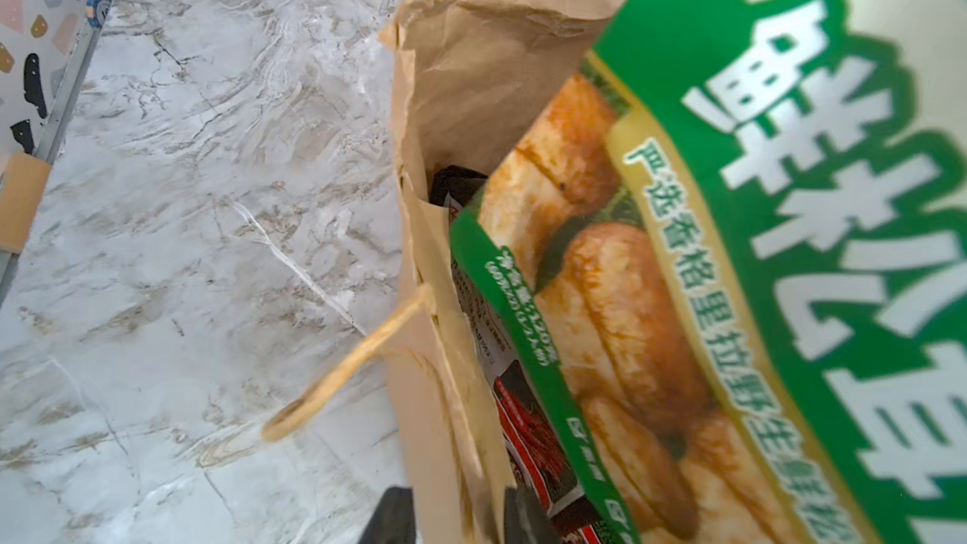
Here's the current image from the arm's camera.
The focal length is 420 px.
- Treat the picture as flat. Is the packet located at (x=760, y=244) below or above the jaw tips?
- above
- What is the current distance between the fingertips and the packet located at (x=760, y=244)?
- about 7.7 centimeters
